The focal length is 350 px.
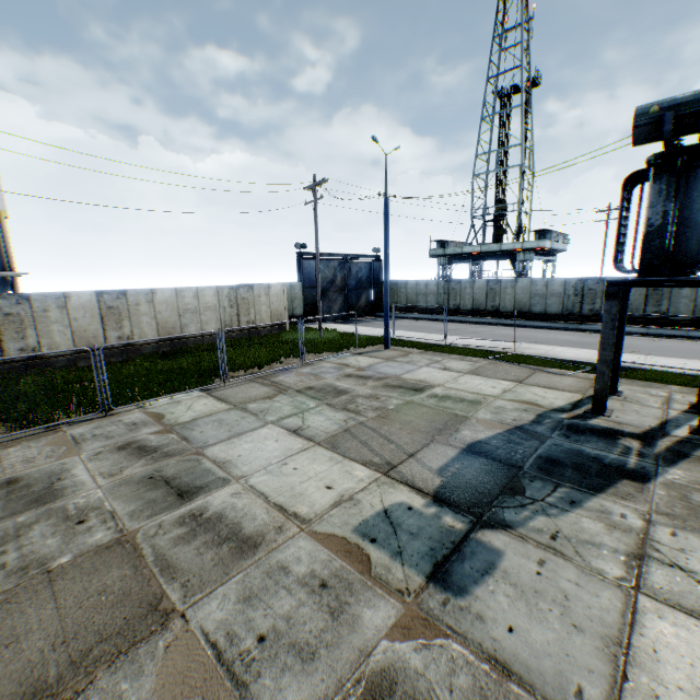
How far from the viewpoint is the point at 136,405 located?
11117mm

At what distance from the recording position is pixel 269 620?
412cm

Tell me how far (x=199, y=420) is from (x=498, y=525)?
8.11 meters

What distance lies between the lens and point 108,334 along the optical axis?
57.6 feet

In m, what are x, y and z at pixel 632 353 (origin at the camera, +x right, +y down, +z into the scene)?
(14.12, 0.19, 17.48)

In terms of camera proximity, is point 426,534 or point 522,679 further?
point 426,534

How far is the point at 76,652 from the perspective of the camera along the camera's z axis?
3.83 metres

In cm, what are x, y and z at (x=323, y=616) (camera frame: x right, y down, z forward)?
(-32, 317, 416)

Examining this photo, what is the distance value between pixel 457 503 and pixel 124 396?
11737 millimetres

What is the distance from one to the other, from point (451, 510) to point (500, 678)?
8.40 feet

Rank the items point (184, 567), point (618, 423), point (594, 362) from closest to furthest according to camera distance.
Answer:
1. point (184, 567)
2. point (618, 423)
3. point (594, 362)

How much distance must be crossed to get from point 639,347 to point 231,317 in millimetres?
23473

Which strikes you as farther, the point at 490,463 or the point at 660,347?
the point at 660,347

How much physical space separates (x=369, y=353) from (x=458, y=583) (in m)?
13.9

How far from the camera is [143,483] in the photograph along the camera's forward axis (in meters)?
6.99

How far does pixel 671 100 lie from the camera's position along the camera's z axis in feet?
23.6

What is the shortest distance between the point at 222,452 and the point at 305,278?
23.8 metres

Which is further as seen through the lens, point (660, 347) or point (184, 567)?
point (660, 347)

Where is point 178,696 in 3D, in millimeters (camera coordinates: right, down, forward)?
(-1662, 3361, 3398)

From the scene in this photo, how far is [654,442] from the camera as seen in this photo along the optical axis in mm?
8102

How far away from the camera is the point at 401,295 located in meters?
37.7

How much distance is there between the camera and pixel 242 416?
1033 cm

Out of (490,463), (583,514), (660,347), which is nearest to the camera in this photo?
(583,514)
